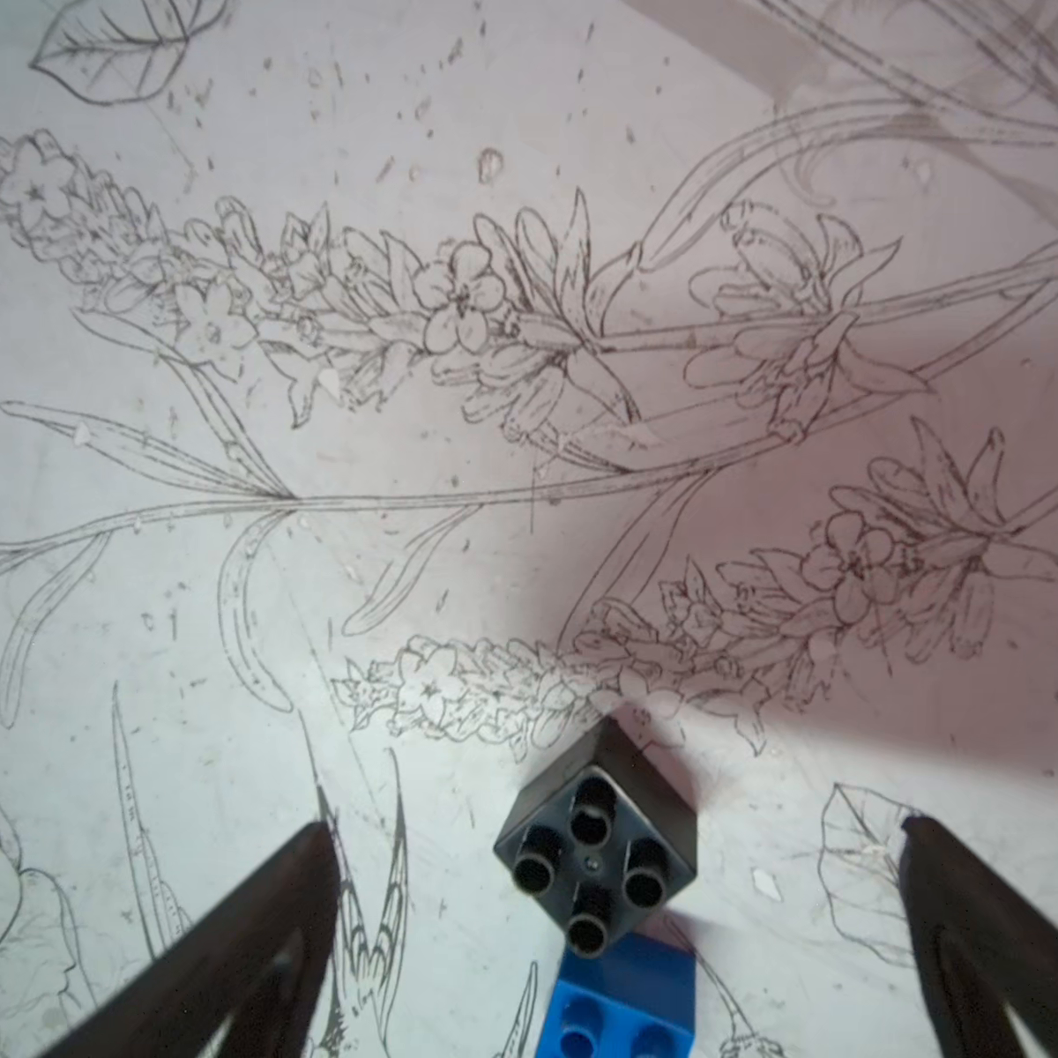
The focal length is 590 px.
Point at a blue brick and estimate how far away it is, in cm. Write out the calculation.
Pixel: (624, 1008)
Edges: (551, 995), (695, 995)
Span in pixels = 695 - 551 = 144 px
Actual span ~ 3.3 cm
Distance = focal length * actual span / span in pixels = 590 * 3.3 / 144 = 13.5 cm
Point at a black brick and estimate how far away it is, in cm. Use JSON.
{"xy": [596, 861], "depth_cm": 12.4}
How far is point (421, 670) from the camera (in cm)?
14.6
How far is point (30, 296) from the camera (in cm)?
14.7
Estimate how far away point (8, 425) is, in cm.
15.3
